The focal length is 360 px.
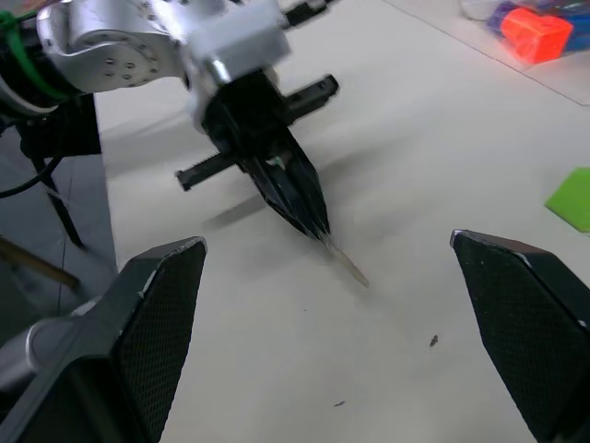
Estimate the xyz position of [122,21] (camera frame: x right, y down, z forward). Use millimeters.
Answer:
(-113, -128, 233)

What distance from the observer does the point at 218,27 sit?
162 millimetres

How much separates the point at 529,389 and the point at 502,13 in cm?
48.0

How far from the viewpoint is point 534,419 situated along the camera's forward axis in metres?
0.070

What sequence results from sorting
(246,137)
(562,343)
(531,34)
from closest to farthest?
(562,343), (246,137), (531,34)

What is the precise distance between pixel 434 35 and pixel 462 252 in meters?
0.440

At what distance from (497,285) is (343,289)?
5.96 inches

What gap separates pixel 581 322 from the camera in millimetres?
58

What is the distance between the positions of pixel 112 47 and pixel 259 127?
0.120 metres

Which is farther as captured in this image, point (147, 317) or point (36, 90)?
point (36, 90)

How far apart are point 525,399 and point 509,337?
0.012m

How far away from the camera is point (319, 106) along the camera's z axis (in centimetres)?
23.7

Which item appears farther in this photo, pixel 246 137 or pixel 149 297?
pixel 246 137

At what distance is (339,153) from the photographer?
311mm

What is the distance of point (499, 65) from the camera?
38.7 centimetres

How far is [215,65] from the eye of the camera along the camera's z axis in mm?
162

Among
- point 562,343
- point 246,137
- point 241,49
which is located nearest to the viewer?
point 562,343

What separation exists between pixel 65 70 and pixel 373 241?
243 millimetres

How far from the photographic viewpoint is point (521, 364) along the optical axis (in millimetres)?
74

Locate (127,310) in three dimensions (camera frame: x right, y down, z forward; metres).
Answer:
(-0.028, 0.016, 0.061)

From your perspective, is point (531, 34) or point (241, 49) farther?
point (531, 34)

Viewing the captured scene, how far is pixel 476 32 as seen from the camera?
1.430 ft

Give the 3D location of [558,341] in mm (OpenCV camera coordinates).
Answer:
(46, 22, 63)
